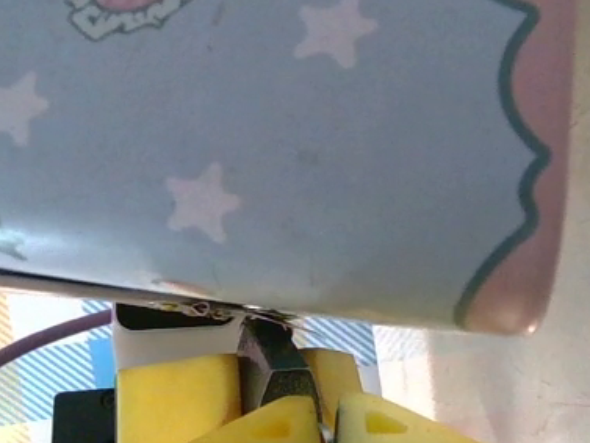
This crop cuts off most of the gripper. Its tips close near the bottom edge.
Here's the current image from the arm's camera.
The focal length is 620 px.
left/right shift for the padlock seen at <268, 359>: Left by 0.4 inches.
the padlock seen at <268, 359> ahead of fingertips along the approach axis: 0.8 inches.
